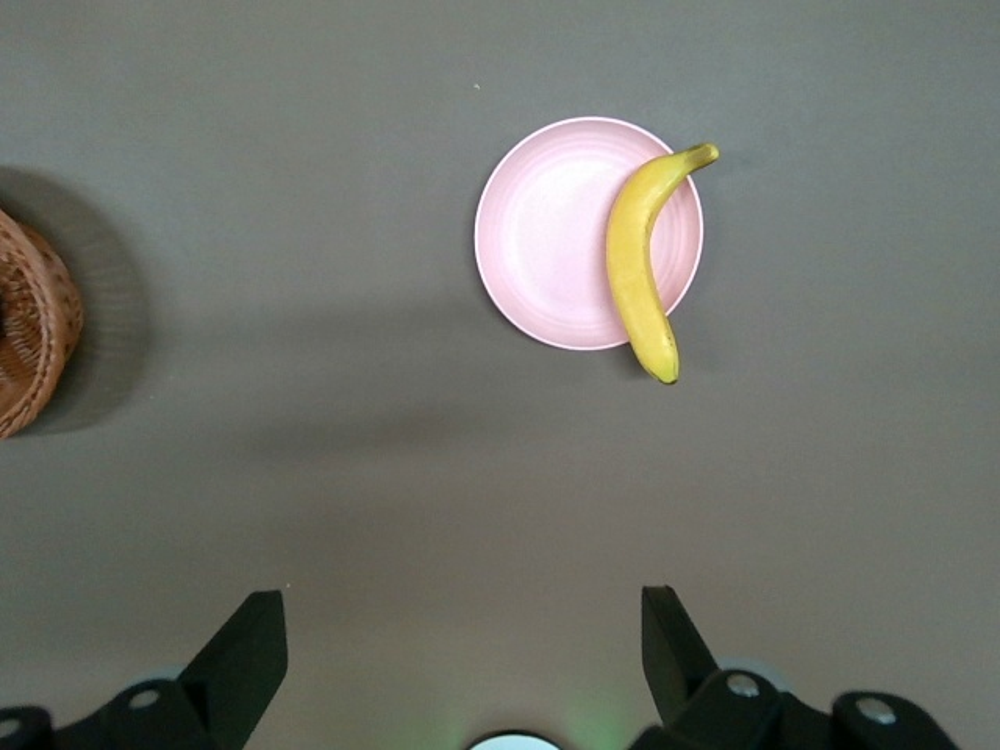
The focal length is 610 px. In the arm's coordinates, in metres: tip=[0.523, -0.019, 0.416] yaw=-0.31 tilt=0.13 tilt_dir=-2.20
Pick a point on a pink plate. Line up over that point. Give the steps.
Pink plate: at (550, 194)
Spot straight below the gripper: (505, 336)
Error right in the image ≈ 0.040 m
Error up in the image ≈ 0.126 m
Image right, in the arm's axes = (cos(yaw), sin(yaw)) = (cos(-0.31), sin(-0.31)) = (0.952, -0.305)
Image up, in the arm's axes = (-sin(yaw), cos(yaw)) = (0.305, 0.952)
Move = error right × image right + error up × image up = 0.040 × (0.952, -0.305) + 0.126 × (0.305, 0.952) = (0.077, 0.108) m
Goal = tip + move = (0.523, -0.019) + (0.077, 0.108) = (0.600, 0.089) m
Length of the move = √(0.077² + 0.108²) = 0.133 m
Lined up already (within 0.02 m)? 0.133 ≥ 0.02, so no
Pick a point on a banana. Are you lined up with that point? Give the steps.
Banana: at (650, 186)
Spot straight below the gripper: (505, 336)
Error right in the image ≈ 0.121 m
Error up in the image ≈ 0.130 m
Image right, in the arm's axes = (cos(yaw), sin(yaw)) = (cos(-0.31), sin(-0.31)) = (0.952, -0.305)
Image up, in the arm's axes = (-sin(yaw), cos(yaw)) = (0.305, 0.952)
Move = error right × image right + error up × image up = 0.121 × (0.952, -0.305) + 0.130 × (0.305, 0.952) = (0.155, 0.087) m
Goal = tip + move = (0.523, -0.019) + (0.155, 0.087) = (0.678, 0.068) m
Length of the move = √(0.155² + 0.087²) = 0.178 m
Lined up (within 0.02 m)? 0.178 ≥ 0.02, so no
